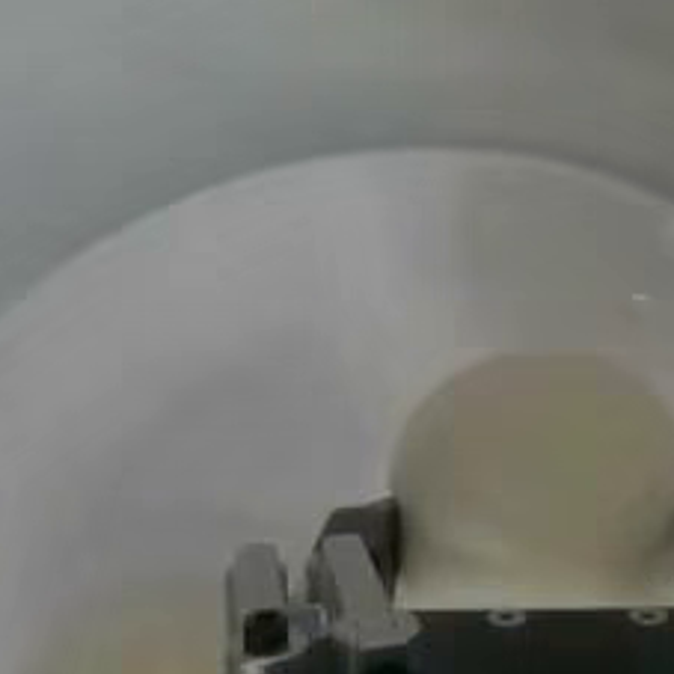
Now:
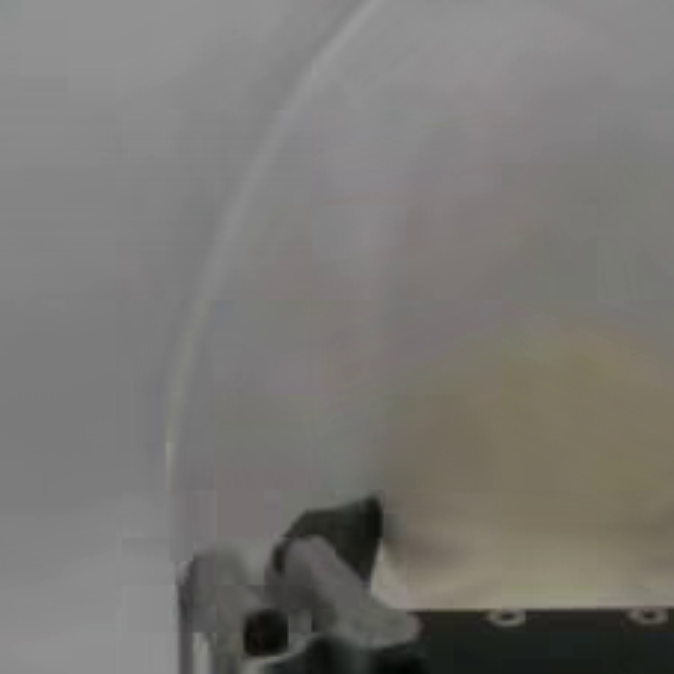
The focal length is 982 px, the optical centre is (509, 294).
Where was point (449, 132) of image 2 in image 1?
[93, 414]
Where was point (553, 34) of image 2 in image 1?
[198, 328]
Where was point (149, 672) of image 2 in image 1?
out of view
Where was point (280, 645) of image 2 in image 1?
on the gripper
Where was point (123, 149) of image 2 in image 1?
out of view
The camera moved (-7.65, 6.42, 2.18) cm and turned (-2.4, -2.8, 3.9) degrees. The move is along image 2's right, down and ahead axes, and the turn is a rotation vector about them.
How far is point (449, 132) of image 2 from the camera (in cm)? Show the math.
In image 1: (93, 414)
Lens distortion: small
Corrected for the turn = (93, 414) rotated by (2.4, 2.8, -3.9) degrees = (158, 396)
Disparity in x = 158 - 449 = -291 px
Pixels from centre = 158 - 509 = -351 px
Depth = (focal length * move right - pixels from centre * move ahead) / disparity = (982 * (-7.65) - (-351) * 2.18) / (-291) = (-7512.3 - (-765.18)) / (-291) = -6747.12 / (-291) = 23.2 cm
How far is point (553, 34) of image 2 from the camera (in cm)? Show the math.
In image 1: (198, 328)
Lens distortion: small
Corrected for the turn = (198, 328) rotated by (2.4, 2.8, -3.9) degrees = (252, 306)
Disparity in x = 252 - 553 = -301 px
Pixels from centre = 252 - 509 = -257 px
Depth = (focal length * move right - pixels from centre * move ahead) / disparity = (982 * (-7.65) - (-257) * 2.18) / (-301) = (-7512.3 - (-560.26)) / (-301) = -6952.04 / (-301) = 23.1 cm
